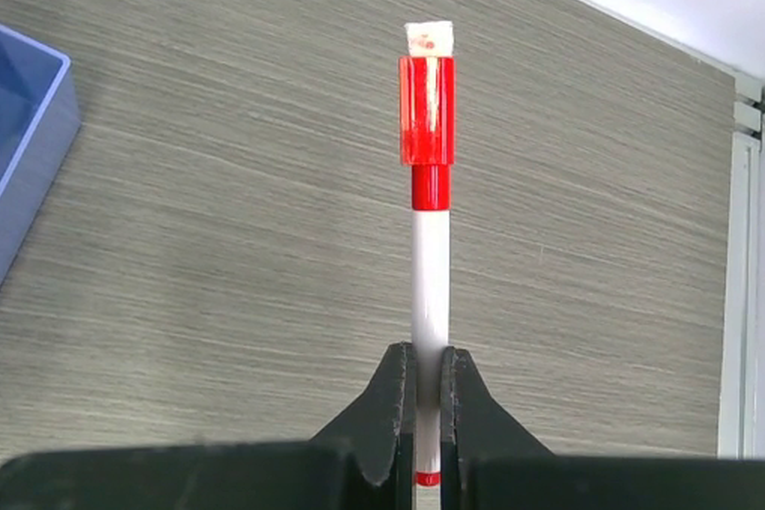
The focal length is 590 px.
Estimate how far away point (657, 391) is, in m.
0.43
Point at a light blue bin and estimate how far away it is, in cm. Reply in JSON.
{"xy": [18, 98], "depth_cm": 28.1}
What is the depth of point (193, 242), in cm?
31.1
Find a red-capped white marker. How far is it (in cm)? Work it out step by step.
Location: (427, 72)
Opposite edges: (427, 23), (427, 485)
Apparent size = 485 - 23 = 462 px
Real size ~ 9.9 cm
Depth = focal length * real size / apparent size = 590 * 9.9 / 462 = 12.6 cm
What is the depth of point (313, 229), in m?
0.34
